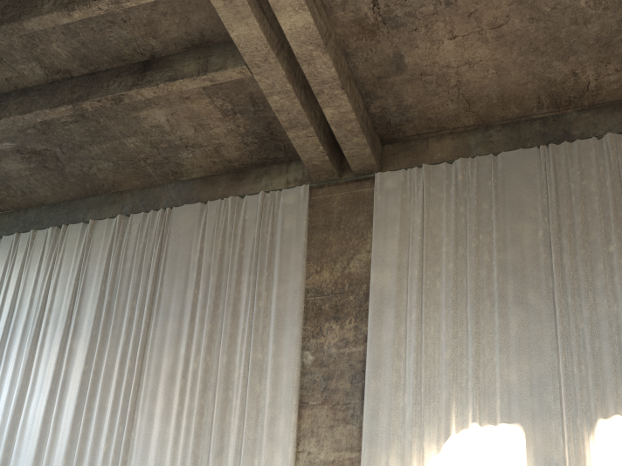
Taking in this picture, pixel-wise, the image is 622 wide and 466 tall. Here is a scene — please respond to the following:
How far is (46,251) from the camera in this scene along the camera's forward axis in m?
13.8

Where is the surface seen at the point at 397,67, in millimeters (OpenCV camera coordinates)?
(1237, -2296, 11281)

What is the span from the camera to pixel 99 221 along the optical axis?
13.8 meters

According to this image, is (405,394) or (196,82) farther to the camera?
(196,82)

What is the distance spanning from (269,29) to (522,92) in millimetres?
3769

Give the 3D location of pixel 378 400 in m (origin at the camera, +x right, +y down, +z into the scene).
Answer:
(0.90, 2.21, 10.02)

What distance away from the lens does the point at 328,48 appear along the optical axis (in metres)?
10.5

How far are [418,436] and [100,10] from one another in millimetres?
6626

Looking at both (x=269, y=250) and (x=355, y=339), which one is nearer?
(x=355, y=339)

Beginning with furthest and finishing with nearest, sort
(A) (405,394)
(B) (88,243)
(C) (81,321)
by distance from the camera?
(B) (88,243) → (C) (81,321) → (A) (405,394)

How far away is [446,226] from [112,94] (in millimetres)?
5062

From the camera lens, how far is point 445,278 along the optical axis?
10639 mm

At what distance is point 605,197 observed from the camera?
10.5m

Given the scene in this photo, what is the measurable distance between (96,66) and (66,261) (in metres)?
3.52

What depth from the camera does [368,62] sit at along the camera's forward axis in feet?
36.9

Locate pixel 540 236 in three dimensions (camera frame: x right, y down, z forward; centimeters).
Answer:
(315, 3, 1052)

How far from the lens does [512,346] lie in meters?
9.75

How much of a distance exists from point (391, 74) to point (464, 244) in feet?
8.64

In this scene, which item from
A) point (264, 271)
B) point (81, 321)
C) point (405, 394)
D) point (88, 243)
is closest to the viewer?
point (405, 394)

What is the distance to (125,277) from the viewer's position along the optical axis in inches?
505

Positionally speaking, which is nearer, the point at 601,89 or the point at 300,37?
the point at 300,37

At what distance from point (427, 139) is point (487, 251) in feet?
8.18

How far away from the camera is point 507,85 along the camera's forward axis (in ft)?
37.3
